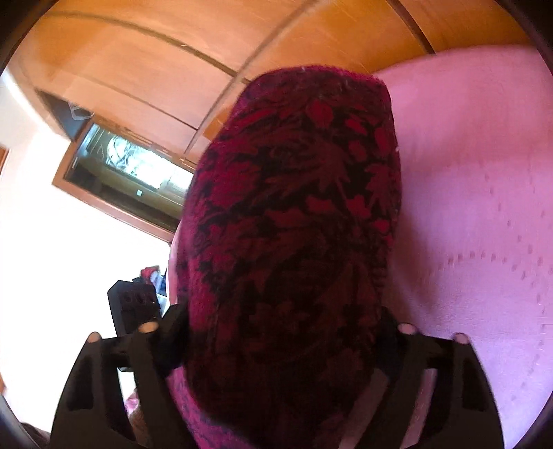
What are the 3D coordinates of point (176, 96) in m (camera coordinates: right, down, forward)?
(-0.320, -0.425, 0.529)

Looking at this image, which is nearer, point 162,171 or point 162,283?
point 162,283

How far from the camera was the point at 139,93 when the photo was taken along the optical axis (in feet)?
1.707

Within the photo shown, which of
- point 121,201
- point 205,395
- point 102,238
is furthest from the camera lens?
point 121,201

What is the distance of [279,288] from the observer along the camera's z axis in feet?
0.231

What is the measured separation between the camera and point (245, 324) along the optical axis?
0.224 feet

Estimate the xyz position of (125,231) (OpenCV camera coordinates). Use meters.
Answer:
(-1.694, 0.023, 1.964)

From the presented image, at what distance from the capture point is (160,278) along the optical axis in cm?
204.4

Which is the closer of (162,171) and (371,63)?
(371,63)

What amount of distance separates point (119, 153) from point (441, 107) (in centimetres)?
388.3

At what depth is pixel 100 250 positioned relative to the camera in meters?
1.642

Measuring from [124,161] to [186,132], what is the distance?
300.9 centimetres

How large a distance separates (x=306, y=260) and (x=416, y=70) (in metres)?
0.275

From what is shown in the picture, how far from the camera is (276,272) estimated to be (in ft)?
0.236

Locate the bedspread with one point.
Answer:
[484,207]

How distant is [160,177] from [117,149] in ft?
3.118

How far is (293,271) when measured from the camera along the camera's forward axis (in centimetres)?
7.2

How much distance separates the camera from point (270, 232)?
2.96 inches
